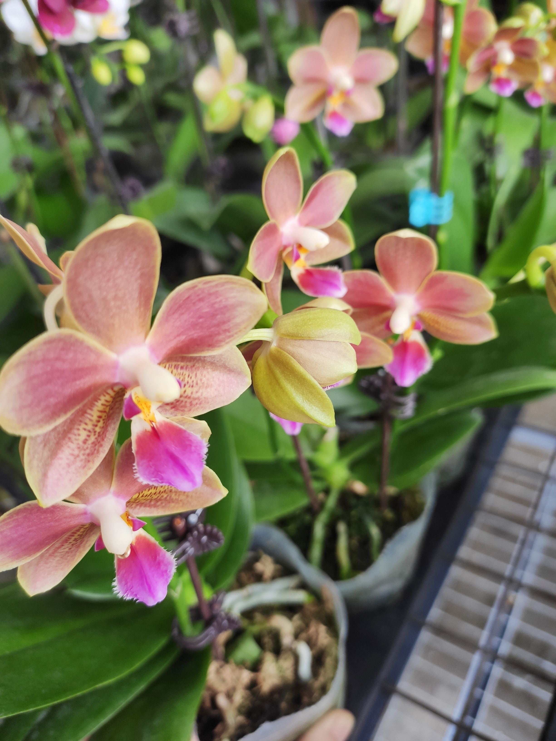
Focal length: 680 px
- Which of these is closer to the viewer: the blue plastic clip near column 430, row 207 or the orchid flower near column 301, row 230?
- The closer one is the orchid flower.
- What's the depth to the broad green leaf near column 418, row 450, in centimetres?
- I'd estimate 33.1cm.
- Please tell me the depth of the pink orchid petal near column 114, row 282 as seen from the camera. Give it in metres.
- I'd estimate 0.168m.
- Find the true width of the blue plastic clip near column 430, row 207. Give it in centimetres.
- I'd estimate 1.4cm.
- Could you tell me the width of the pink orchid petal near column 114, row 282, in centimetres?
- The pink orchid petal near column 114, row 282: about 2.3cm.
